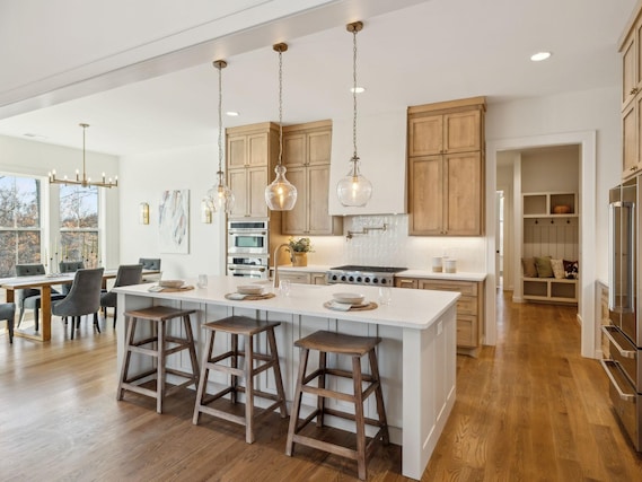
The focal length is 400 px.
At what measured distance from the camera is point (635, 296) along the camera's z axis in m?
2.32

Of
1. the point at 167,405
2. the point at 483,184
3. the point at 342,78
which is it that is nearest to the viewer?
the point at 167,405

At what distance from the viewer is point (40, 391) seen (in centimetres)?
334

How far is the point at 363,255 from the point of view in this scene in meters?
5.47

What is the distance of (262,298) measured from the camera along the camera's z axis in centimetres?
281

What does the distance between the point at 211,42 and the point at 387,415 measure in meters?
2.45

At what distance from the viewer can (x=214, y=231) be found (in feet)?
22.4

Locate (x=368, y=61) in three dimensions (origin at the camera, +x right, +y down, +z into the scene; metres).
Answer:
(0.42, -1.59, 3.50)

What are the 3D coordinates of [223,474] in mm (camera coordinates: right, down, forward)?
(-533, 1284, 2183)

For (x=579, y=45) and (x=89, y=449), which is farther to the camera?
(x=579, y=45)

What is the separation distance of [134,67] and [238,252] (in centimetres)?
348

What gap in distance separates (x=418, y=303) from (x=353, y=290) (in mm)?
606

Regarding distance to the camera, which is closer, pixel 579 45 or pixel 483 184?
pixel 579 45

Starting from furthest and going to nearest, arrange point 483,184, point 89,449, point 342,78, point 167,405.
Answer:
point 483,184 → point 342,78 → point 167,405 → point 89,449

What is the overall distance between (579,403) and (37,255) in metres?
7.72

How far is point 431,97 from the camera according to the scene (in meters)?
4.46

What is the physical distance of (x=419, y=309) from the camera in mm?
2394

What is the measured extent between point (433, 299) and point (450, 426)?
892 mm

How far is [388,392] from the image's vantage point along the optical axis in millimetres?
2544

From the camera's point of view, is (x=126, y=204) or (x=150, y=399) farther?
(x=126, y=204)

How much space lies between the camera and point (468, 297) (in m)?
4.28

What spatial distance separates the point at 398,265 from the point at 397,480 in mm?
3320

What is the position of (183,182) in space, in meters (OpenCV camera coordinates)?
(-2.48, -1.06, 7.17)
